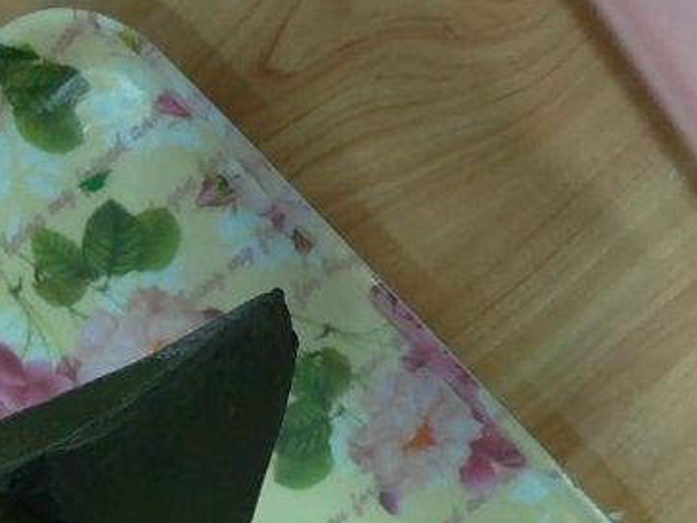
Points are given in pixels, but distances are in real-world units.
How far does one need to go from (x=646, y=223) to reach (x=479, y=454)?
0.229ft

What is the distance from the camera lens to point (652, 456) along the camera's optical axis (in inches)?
7.84

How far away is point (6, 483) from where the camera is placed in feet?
0.26

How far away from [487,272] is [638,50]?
6.2 centimetres

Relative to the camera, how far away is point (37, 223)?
0.685 ft

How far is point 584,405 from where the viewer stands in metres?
0.20

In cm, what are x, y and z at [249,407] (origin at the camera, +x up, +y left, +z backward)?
(-2.2, 1.4, -13.4)

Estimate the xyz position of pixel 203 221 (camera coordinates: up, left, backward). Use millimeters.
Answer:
(9, 32, -201)

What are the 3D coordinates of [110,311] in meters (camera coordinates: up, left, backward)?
(-0.011, 0.054, -0.211)

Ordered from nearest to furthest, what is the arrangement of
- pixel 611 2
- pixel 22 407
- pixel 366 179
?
pixel 611 2 → pixel 366 179 → pixel 22 407

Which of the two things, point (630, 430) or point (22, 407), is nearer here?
point (630, 430)

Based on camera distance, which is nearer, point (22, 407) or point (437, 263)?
point (437, 263)

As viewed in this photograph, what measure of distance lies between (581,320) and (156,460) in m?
0.12

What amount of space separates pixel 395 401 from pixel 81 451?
4.79 inches

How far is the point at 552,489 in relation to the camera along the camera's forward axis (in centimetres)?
19.9

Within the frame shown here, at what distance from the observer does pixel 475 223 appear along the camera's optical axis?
0.632 ft

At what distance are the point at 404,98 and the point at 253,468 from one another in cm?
9.0

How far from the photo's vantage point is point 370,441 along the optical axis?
20.7cm

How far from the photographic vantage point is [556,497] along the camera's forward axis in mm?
201

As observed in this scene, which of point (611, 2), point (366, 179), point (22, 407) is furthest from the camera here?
point (22, 407)

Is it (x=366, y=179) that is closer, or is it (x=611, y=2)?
(x=611, y=2)

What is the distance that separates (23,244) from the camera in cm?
21.1

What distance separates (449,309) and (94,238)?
0.08 m
